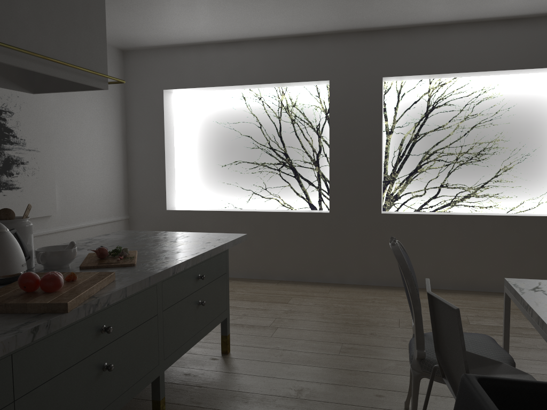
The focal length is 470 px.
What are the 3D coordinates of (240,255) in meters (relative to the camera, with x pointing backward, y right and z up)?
(-4.86, -0.34, -0.52)

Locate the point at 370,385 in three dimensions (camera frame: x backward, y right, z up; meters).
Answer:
(-2.44, 0.50, -0.93)

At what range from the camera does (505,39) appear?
4.07 m

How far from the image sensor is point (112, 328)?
1.66m

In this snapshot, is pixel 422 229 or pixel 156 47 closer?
pixel 422 229

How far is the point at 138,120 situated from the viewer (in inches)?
198

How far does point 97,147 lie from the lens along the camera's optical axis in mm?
4613

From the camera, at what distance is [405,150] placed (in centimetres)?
475

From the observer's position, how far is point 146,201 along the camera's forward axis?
16.7 ft

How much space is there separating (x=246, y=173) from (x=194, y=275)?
2.90 metres

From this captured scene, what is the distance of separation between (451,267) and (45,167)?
3.63 m

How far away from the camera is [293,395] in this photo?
234cm

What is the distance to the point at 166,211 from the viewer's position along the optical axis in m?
5.04

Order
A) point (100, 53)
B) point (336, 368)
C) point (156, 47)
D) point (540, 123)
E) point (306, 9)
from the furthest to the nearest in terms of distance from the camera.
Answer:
point (156, 47) → point (540, 123) → point (306, 9) → point (336, 368) → point (100, 53)

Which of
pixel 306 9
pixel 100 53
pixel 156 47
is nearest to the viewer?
pixel 100 53

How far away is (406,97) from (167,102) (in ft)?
8.10

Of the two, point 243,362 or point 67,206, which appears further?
point 67,206

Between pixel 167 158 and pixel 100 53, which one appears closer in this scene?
pixel 100 53

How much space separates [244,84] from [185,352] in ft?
10.1

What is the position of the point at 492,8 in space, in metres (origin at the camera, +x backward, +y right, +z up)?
(-3.77, 1.75, 1.56)

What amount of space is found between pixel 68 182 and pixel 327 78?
2555 mm

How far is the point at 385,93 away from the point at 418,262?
1706mm

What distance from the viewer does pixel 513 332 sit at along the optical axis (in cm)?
320
